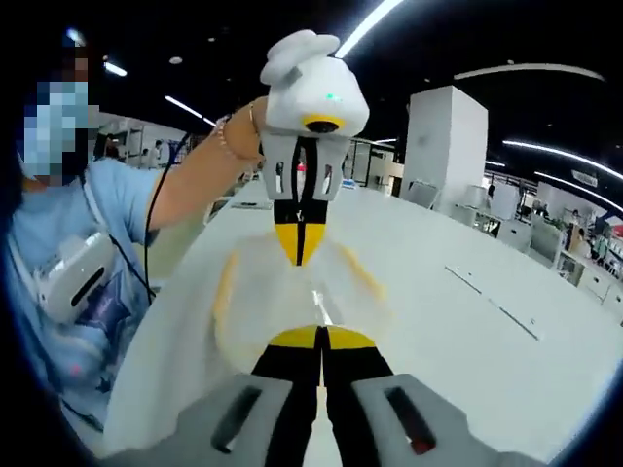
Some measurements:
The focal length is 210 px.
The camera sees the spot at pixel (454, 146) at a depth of 232.8 cm.
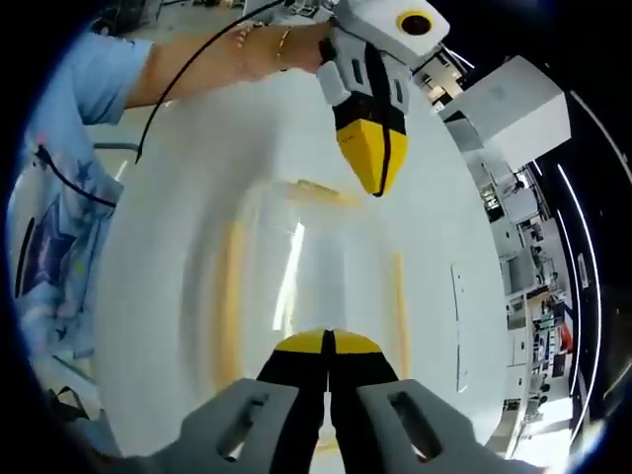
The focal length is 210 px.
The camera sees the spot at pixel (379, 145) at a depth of 12.2 cm.
